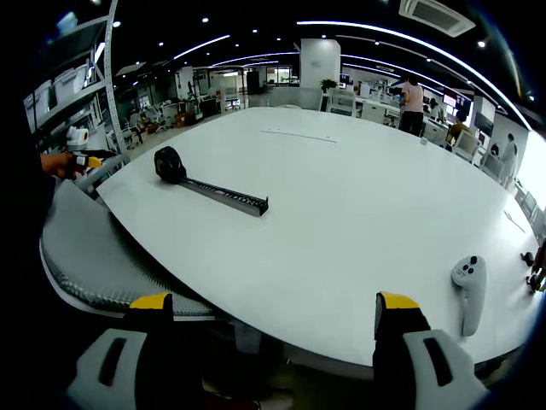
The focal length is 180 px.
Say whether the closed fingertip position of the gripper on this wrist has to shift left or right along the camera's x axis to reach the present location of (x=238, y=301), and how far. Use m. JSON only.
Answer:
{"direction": "left", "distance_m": 0.048}

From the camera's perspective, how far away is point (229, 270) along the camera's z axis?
0.22 meters

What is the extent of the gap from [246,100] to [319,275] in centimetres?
620.0

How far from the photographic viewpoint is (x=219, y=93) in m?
4.57

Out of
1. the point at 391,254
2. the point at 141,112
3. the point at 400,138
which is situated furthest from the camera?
the point at 141,112

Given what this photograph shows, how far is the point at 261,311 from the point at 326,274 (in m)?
0.09

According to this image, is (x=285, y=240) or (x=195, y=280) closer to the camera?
(x=195, y=280)

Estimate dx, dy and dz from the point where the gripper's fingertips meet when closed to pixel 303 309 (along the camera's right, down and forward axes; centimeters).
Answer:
(2.6, 4.9, 5.4)

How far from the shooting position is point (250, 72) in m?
4.94

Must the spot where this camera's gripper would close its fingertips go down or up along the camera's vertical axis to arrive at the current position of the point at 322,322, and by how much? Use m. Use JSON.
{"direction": "down", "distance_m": 0.060}

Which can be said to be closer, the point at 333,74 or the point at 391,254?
the point at 391,254

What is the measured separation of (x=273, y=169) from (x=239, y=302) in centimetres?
31.0

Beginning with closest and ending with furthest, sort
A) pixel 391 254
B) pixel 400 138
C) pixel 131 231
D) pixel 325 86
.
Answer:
1. pixel 391 254
2. pixel 131 231
3. pixel 400 138
4. pixel 325 86

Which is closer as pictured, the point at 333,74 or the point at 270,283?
the point at 270,283

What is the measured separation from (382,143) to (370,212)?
478mm

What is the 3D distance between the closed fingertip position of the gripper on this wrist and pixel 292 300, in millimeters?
77

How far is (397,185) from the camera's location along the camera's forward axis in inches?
14.50

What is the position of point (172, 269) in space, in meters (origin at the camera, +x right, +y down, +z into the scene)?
(-0.147, 0.083, 0.217)

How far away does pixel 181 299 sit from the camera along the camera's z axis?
0.575ft

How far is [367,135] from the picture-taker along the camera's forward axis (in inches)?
26.50

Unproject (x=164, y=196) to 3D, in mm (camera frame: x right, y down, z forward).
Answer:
(-251, -32, 350)

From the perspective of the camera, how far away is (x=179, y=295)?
0.627ft

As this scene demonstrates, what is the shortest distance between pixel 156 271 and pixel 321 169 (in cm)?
40.1

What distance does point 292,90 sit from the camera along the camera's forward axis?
119.3cm

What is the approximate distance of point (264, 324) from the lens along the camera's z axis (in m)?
0.17

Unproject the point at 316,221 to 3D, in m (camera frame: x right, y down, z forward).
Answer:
(0.066, 0.017, 0.286)

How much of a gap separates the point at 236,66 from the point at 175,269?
23.089ft
